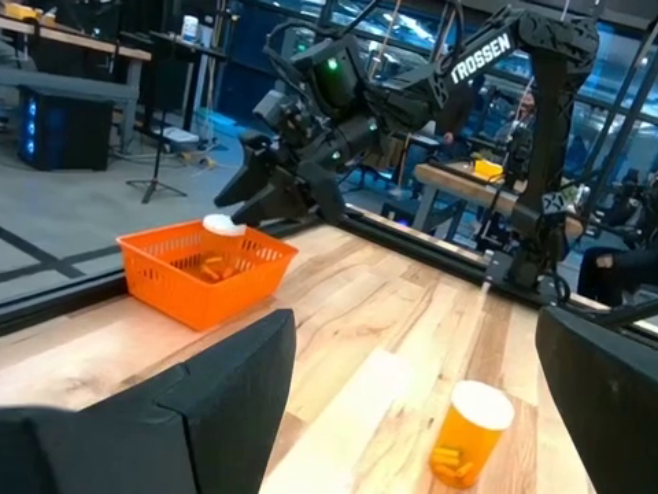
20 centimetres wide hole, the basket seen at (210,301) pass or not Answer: Yes.
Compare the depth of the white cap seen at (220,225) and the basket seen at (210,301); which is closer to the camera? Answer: The basket.
